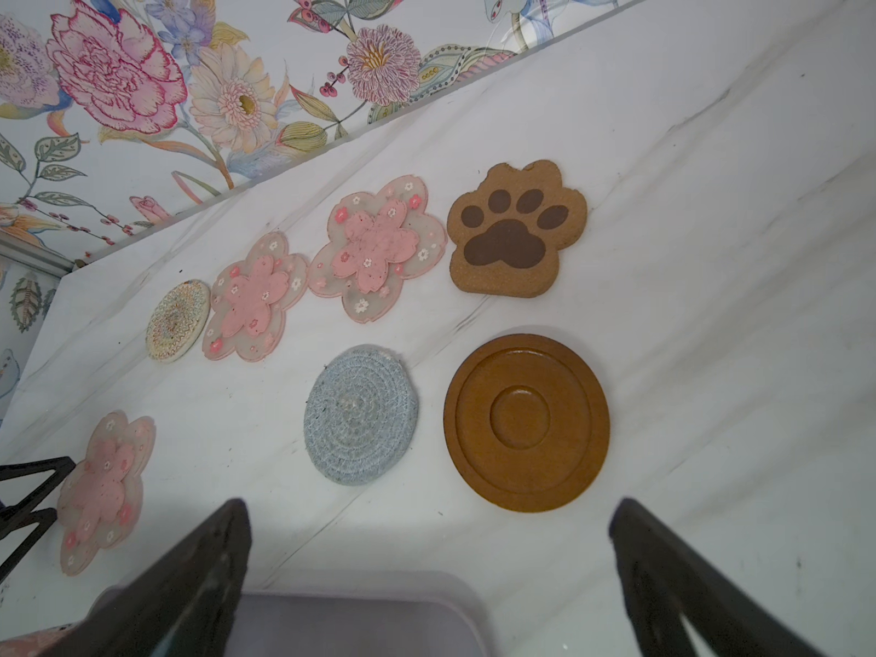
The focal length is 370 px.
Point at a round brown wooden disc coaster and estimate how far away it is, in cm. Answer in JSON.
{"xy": [525, 407], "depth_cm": 25.1}
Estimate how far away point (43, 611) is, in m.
0.378
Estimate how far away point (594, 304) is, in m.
0.264
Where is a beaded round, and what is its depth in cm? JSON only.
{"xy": [179, 318], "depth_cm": 46.2}
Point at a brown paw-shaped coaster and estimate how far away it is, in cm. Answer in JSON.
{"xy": [518, 217], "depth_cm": 30.8}
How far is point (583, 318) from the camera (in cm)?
26.3
